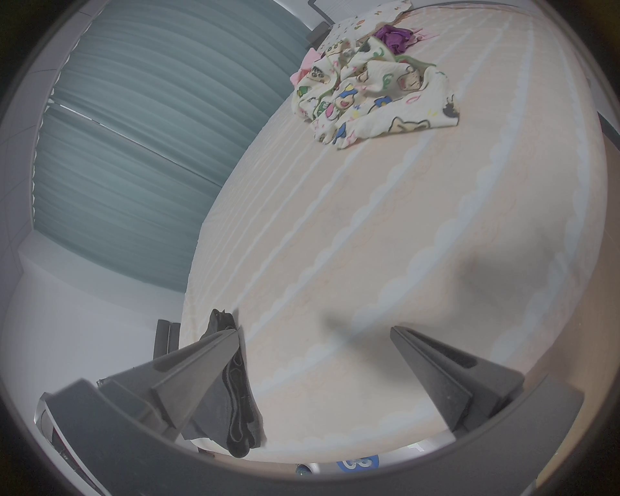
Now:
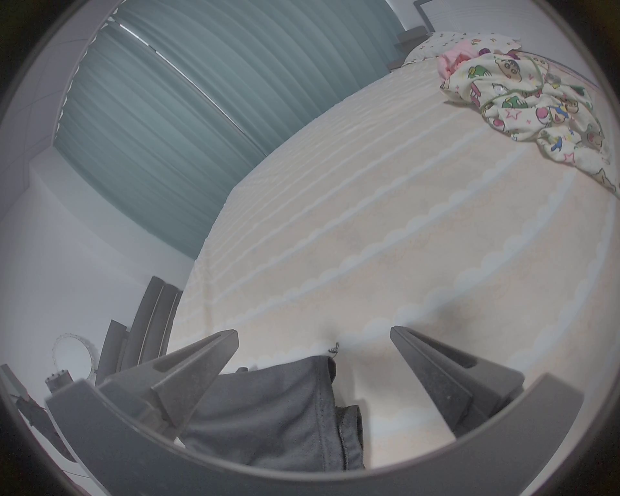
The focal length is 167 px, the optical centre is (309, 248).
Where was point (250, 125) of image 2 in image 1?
[200, 164]
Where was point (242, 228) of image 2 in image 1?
[205, 260]
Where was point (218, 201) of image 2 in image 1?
[195, 237]
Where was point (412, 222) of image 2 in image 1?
[255, 239]
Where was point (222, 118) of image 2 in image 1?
[175, 166]
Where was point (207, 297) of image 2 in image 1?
[194, 314]
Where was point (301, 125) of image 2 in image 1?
[243, 150]
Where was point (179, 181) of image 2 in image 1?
[156, 230]
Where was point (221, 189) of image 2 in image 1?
[193, 226]
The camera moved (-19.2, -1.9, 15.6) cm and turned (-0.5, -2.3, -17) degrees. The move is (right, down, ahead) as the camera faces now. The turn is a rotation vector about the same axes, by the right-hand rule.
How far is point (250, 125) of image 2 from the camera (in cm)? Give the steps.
In image 1: (200, 164)
Lens distortion: too large to triangulate
Estimated depth ≈ 111.8 cm
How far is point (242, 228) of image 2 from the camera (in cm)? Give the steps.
In image 1: (205, 260)
Lens distortion: too large to triangulate
Estimated depth ≈ 47.0 cm
